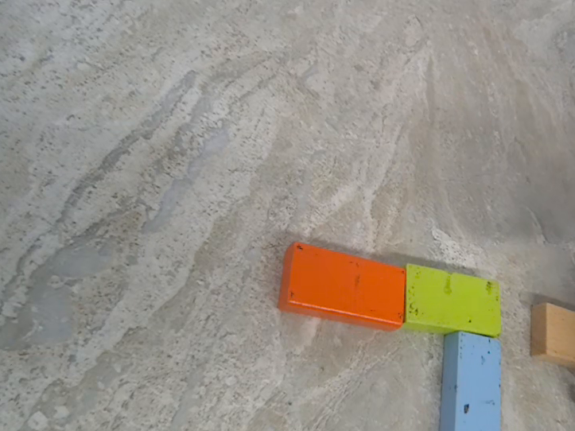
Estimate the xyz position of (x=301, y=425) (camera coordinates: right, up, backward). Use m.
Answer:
(0.008, -0.091, -0.246)

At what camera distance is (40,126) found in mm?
260

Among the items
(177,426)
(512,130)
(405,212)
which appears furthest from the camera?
(512,130)

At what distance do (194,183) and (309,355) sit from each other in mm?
95

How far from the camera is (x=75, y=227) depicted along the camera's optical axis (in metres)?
0.249

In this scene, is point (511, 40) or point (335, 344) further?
point (511, 40)

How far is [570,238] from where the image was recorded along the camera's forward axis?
0.332 metres

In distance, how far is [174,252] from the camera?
0.842 feet

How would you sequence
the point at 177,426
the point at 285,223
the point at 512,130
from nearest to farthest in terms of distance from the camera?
the point at 177,426, the point at 285,223, the point at 512,130

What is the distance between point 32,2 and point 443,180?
0.221m

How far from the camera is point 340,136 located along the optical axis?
11.94 inches

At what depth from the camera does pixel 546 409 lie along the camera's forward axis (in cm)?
28.5

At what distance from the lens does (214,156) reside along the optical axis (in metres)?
0.277

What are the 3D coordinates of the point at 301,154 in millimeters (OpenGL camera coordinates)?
(10, 30, -292)

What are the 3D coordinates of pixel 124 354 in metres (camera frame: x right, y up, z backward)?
(-0.063, -0.054, -0.237)

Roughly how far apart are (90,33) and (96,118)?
4.2 cm

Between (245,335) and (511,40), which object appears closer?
(245,335)

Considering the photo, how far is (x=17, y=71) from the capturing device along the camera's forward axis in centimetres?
26.5

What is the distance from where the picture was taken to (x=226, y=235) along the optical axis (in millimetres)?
266

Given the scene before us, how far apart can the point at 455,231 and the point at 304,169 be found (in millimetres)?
96

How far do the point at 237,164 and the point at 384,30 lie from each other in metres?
0.136

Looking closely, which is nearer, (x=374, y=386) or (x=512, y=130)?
(x=374, y=386)
